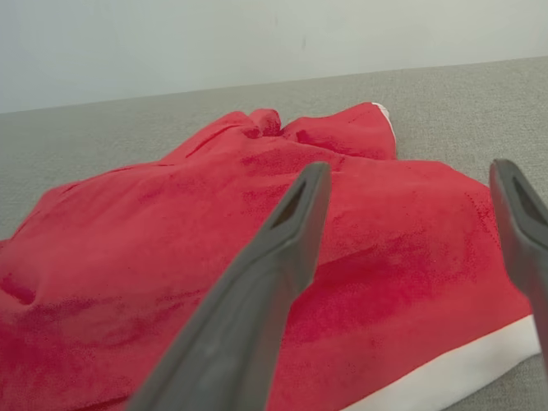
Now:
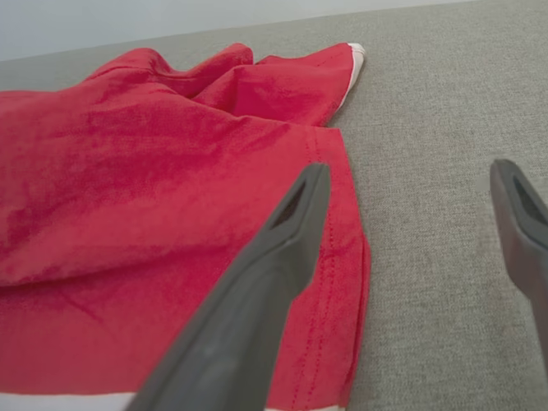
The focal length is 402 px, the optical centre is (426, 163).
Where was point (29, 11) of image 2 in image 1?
[59, 58]
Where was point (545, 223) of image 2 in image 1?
on the gripper
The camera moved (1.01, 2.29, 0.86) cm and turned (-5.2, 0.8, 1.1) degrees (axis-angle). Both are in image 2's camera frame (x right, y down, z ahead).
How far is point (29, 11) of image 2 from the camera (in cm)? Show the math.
Same point in image 1: (59, 58)
Lens distortion: too large to triangulate
Depth ≈ 57.1 cm
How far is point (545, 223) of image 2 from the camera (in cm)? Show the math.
Same point in image 1: it moves with the camera, so can't triangulate
Depth ≈ 9.1 cm
